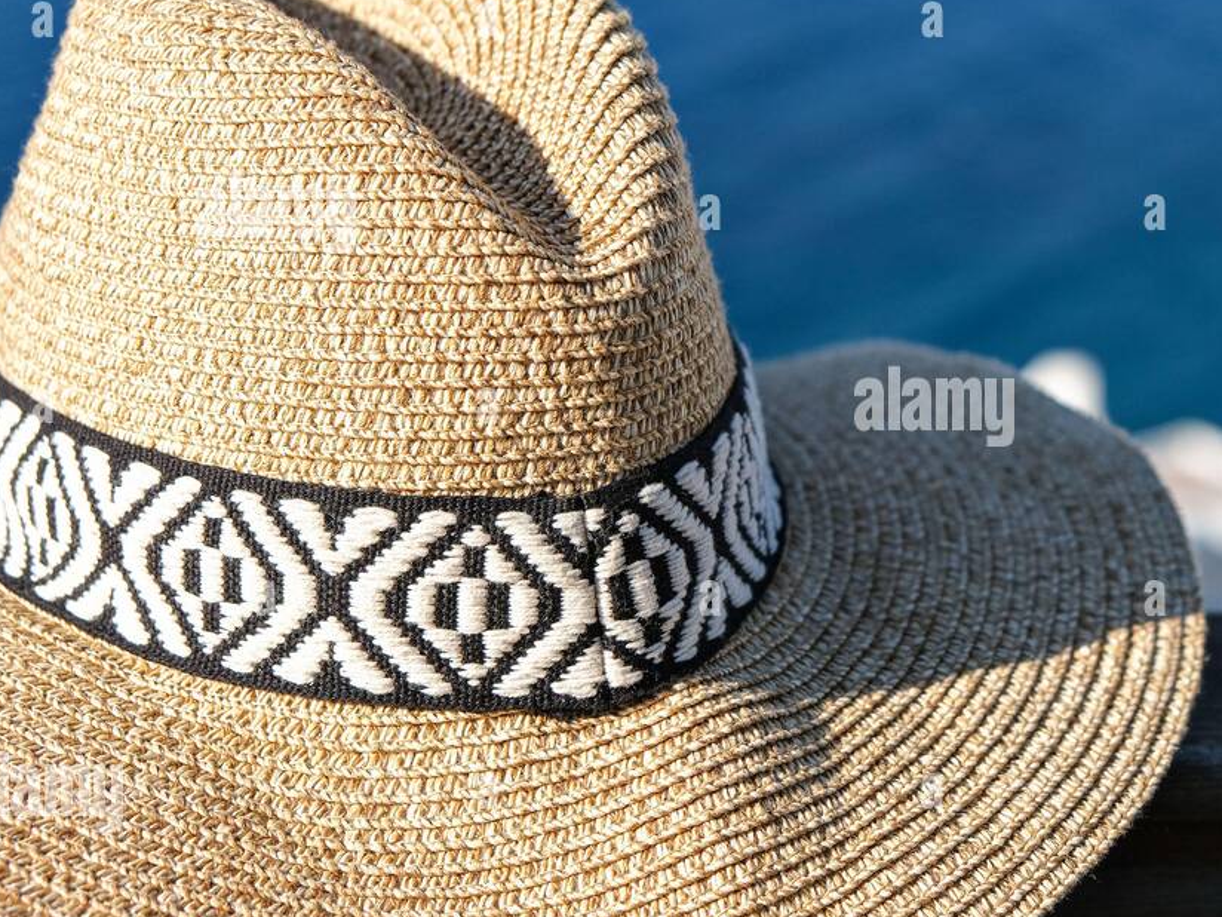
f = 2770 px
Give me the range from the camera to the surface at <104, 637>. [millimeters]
About 676 mm.

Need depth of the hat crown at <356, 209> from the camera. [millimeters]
About 651 mm.

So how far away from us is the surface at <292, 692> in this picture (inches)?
About 26.3 in.

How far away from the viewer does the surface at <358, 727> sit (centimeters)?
About 67.0 cm.

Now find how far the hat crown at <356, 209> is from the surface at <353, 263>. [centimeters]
About 1.3 cm.

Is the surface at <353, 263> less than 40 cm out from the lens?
No.

